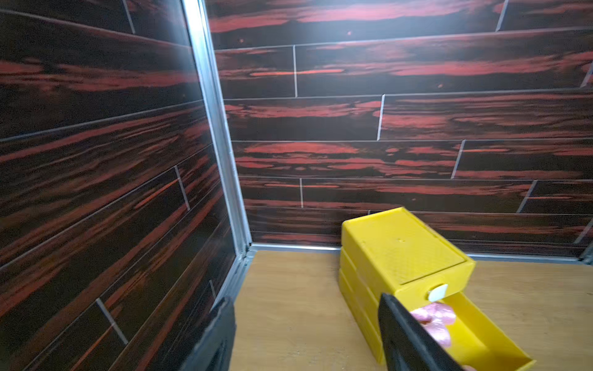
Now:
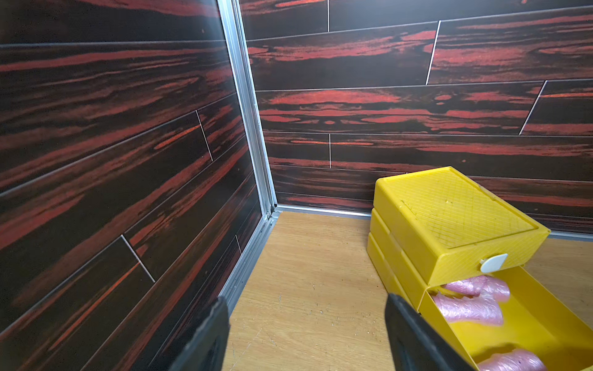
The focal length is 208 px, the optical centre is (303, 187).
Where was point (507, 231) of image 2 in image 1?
[445, 265]
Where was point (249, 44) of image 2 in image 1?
[226, 103]
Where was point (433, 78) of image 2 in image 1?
[383, 136]
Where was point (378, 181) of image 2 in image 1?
[344, 223]
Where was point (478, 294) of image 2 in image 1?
[430, 320]
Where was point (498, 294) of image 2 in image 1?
[446, 318]
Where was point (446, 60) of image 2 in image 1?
[391, 123]
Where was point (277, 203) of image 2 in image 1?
[252, 242]
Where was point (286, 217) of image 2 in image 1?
[261, 257]
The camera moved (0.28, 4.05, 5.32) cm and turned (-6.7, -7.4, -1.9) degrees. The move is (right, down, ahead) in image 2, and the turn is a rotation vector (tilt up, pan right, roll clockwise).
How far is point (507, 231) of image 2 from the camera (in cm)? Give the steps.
Same point in image 1: (445, 265)
Lens distortion: small
With the camera's turn undone = (445, 265) rotated by (6.7, 7.4, 1.9) degrees = (479, 250)
Parallax in x = 479 - 507 = -28 px
Pixels from centre = 479 - 303 = 176 px
Depth = (focal length * move right - pixels from centre * move ahead) / parallax = (208 * 0.28 - 176 * 5.32) / (-28) = (58.24 - 936.32) / (-28) = -878.08 / (-28) = 31.4 cm
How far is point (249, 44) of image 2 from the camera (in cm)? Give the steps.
Same point in image 1: (226, 103)
Lens distortion: small, but non-square pixels can throw off triangulation
Estimated depth ~ 51.8 cm
